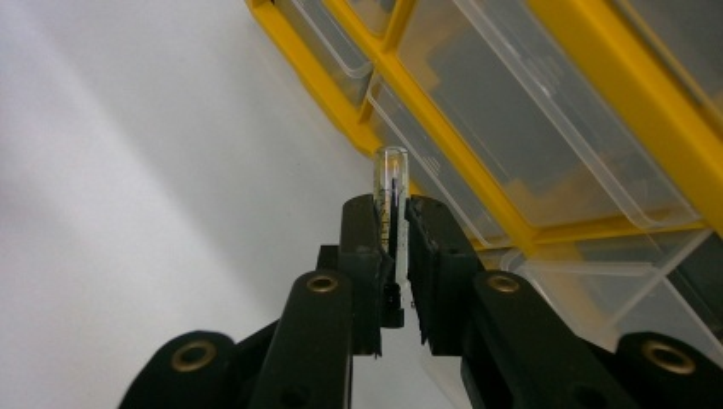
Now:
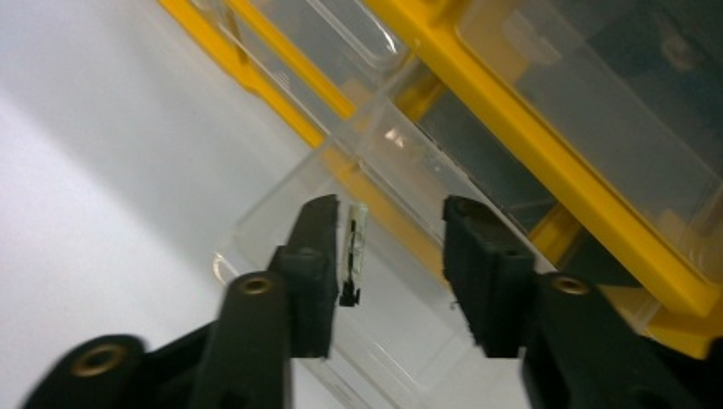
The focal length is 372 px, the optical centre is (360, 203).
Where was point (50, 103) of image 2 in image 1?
[157, 139]
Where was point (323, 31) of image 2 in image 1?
[525, 143]
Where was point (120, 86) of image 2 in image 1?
[227, 128]
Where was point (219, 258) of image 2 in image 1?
hidden
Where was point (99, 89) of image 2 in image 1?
[207, 130]
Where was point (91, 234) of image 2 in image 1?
[179, 283]
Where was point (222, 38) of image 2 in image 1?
[342, 94]
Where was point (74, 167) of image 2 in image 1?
[171, 209]
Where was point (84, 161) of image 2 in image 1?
[182, 203]
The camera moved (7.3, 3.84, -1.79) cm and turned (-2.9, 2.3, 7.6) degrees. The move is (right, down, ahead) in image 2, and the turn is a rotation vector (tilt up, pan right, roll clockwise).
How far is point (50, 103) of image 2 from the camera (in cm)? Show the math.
Same point in image 1: (157, 139)
Lens distortion: small
Without the rotation = (157, 139) rotated by (2.9, -2.3, -7.6) degrees = (127, 147)
Parallax in x = 127 - 50 = 77 px
Pixels from centre = 127 - 360 = -233 px
Depth = (focal length * move right - pixels from centre * move ahead) / parallax = (372 * 7.3 - (-233) * (-1.79)) / 77 = (2715.6 - 417.07) / 77 = 2298.53 / 77 = 29.9 cm
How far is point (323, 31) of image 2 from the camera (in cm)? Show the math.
Same point in image 1: (525, 143)
Lens distortion: small
Without the rotation = (525, 143) rotated by (2.9, -2.3, -7.6) degrees = (499, 104)
Parallax in x = 499 - 323 = 176 px
Pixels from centre = 499 - 360 = 139 px
Depth = (focal length * move right - pixels from centre * move ahead) / parallax = (372 * 7.3 - 139 * (-1.79)) / 176 = (2715.6 - (-248.81)) / 176 = 2964.41 / 176 = 16.8 cm
